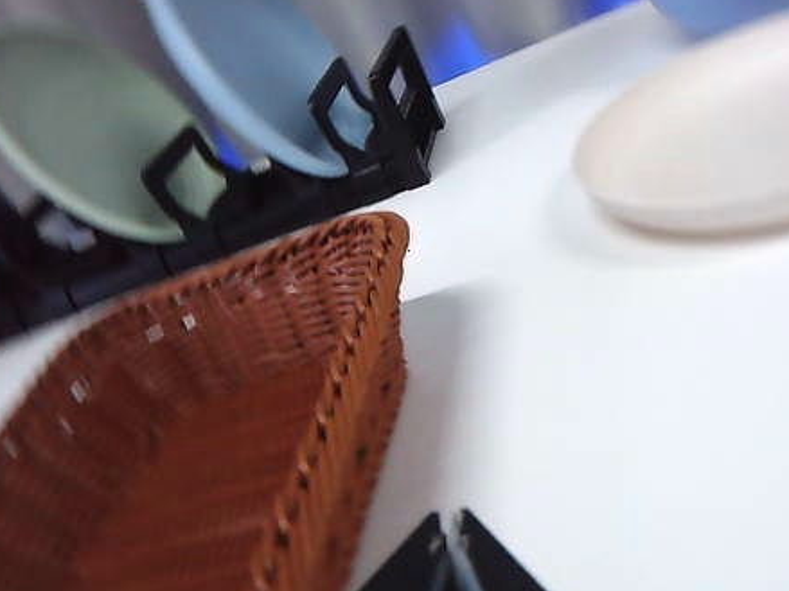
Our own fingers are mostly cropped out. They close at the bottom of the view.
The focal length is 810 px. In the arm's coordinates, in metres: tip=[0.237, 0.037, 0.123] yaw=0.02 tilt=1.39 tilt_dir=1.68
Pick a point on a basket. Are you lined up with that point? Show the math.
Basket: pixel (155, 527)
Where the gripper would land, going straight down: below the image
Offset right in the image ≈ -0.180 m
Offset up in the image ≈ 0.174 m
Image right, in the arm's axes = (cos(yaw), sin(yaw)) = (cos(0.02), sin(0.02)) = (1.000, 0.020)
Image up, in the arm's axes = (-sin(yaw), cos(yaw)) = (-0.020, 1.000)
Move = offset right × image right + offset up × image up = -0.180 × (1.000, 0.020) + 0.174 × (-0.020, 1.000) = (-0.183, 0.170) m
Target = tip + move = (0.237, 0.037) + (-0.183, 0.170) = (0.054, 0.207) m
Length of the move = √((-0.183)² + 0.170²) = 0.250 m
Lined up (within 0.02 m)? 0.250 ≥ 0.02, so no
